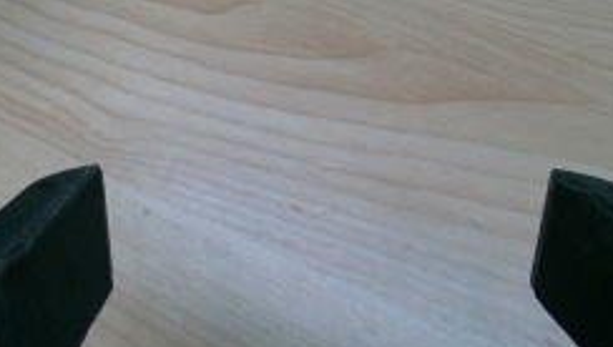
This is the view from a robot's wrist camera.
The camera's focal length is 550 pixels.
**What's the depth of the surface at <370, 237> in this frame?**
About 14.3 cm.

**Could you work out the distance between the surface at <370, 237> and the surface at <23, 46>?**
Around 13.0 cm, point to point.

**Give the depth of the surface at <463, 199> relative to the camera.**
It's 15.1 cm away.

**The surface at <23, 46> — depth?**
It's roughly 17.7 cm from the lens.

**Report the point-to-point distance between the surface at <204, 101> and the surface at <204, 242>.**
roughly 4.8 cm

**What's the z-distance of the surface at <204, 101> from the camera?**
16.6 cm from the camera.

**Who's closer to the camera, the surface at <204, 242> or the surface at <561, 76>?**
I'd say the surface at <204, 242>.

